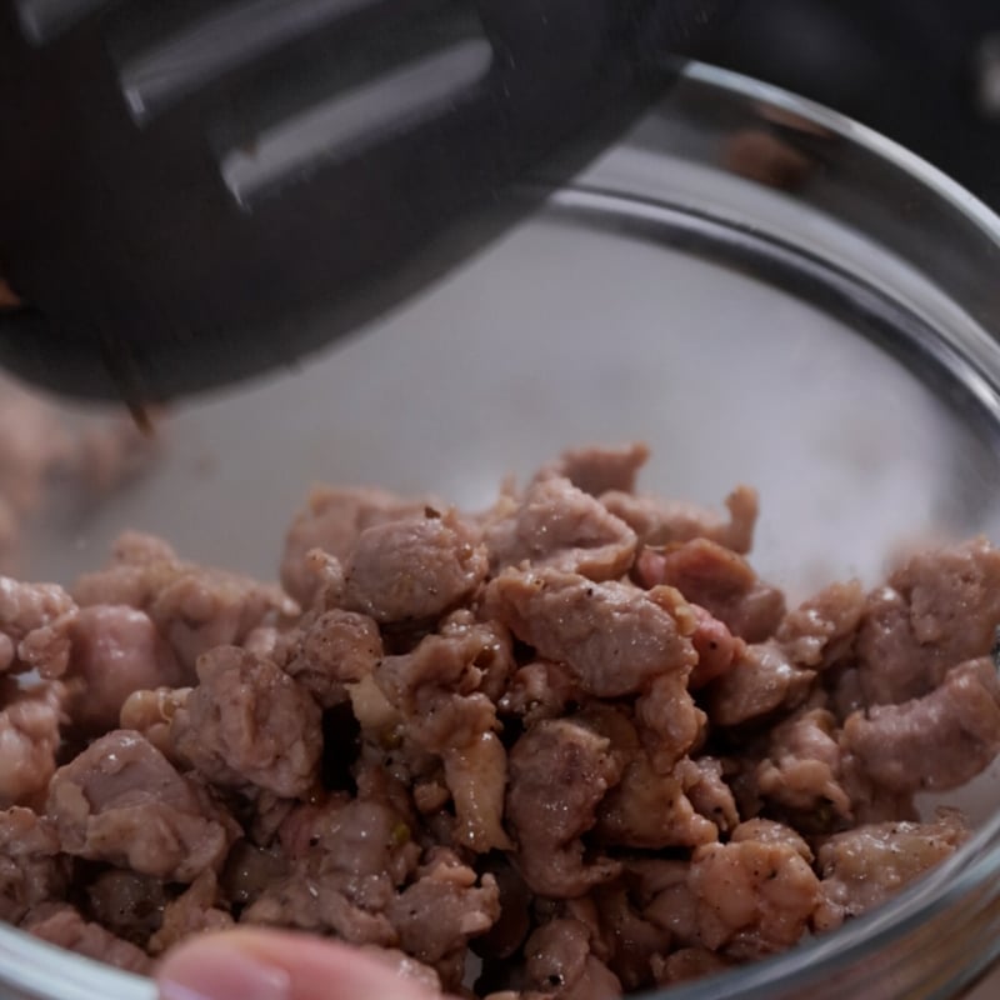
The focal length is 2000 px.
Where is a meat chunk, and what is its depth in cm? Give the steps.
Location: (459, 718)
Opposite edges: (444, 628), (486, 850)
Apparent size = √((486 − 444)² + (850 − 628)²) = 226 px
Physical size ≈ 2.9 cm
Depth = focal length × physical size / apparent size = 2000 × 2.9 / 226 = 25.7 cm
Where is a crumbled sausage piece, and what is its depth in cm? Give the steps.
Location: (183, 596)
Opposite edges: (85, 574), (293, 614)
Apparent size = √((293 − 85)² + (614 − 574)²) = 212 px
Physical size ≈ 3.0 cm
Depth = focal length × physical size / apparent size = 2000 × 3.0 / 212 = 28.3 cm
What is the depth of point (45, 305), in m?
0.306
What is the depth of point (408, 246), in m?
0.316
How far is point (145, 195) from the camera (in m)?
0.302
